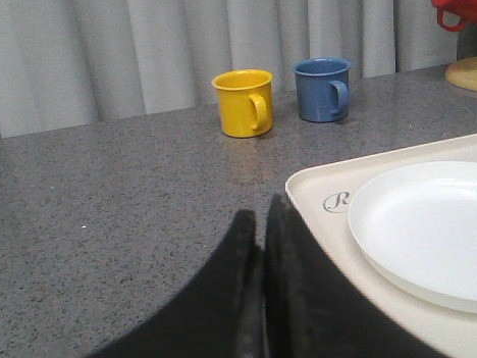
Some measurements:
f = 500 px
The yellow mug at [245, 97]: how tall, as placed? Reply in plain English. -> It's 67 mm tall.
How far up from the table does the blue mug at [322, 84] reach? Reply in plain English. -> It stands 66 mm high.
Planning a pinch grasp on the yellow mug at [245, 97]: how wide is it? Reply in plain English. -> I'd put it at 66 mm.
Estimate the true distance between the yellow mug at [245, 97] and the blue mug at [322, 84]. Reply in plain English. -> It's about 101 mm.
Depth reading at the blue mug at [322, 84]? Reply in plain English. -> The camera is 629 mm from the blue mug at [322, 84].
